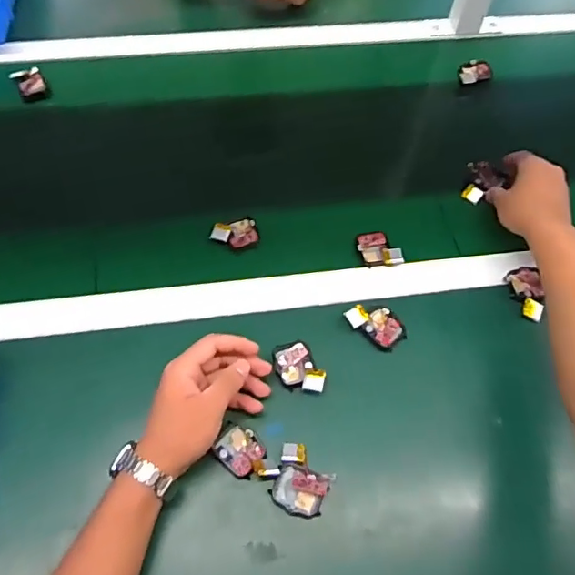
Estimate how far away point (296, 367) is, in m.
0.519
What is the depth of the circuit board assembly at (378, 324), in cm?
55.3
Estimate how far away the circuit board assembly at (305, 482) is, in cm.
47.8
